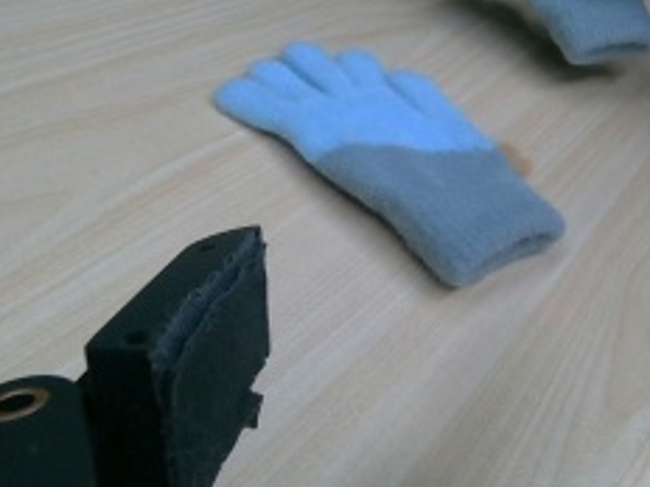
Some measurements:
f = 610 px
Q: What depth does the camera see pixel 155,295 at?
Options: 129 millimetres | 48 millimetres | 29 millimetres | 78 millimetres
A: 78 millimetres
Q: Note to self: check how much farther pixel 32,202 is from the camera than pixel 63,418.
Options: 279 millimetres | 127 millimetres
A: 127 millimetres
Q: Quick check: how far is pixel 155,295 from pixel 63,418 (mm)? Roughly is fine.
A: 17 millimetres
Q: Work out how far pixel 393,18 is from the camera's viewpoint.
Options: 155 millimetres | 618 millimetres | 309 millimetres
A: 309 millimetres
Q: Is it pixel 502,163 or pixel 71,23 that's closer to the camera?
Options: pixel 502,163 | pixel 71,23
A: pixel 502,163
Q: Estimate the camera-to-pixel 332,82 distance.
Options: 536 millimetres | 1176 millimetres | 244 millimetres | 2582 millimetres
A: 244 millimetres
